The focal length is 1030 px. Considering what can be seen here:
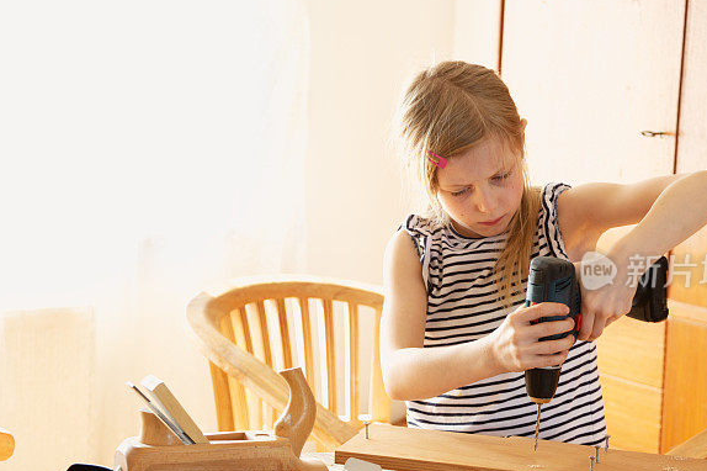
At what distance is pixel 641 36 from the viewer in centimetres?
273

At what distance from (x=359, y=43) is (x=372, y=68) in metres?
0.10

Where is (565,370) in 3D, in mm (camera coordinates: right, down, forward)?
(378, 240, 1814)

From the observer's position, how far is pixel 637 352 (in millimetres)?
2798

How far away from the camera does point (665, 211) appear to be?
5.46ft

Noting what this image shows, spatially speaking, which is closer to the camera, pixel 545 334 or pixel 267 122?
pixel 545 334

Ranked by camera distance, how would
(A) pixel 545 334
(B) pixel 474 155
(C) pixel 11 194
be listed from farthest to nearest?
(C) pixel 11 194, (B) pixel 474 155, (A) pixel 545 334

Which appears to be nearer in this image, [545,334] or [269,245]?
[545,334]

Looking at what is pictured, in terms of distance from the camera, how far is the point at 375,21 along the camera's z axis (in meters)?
3.62

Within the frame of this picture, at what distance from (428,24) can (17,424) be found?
6.60 feet

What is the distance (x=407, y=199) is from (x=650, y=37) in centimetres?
128

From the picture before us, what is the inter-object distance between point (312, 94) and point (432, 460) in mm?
2250

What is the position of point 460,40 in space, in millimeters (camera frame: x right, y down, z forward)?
(398, -728, 3851)

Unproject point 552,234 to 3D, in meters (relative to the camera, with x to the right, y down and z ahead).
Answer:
(0.36, 0.00, 1.83)

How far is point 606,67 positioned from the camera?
281 centimetres

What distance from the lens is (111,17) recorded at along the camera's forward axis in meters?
2.86

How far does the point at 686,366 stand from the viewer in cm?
269

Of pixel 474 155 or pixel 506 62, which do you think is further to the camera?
pixel 506 62

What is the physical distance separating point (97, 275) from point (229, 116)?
62 centimetres

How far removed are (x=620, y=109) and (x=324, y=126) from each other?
1130 millimetres

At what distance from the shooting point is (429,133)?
65.2 inches

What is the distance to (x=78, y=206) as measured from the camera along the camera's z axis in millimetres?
2860

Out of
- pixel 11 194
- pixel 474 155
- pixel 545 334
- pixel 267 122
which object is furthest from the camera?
pixel 267 122
